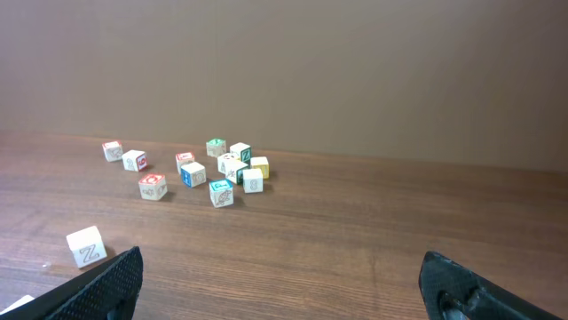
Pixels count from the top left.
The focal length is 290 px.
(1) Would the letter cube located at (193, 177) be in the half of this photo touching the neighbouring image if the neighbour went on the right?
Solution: no
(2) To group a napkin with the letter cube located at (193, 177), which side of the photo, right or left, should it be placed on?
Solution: left
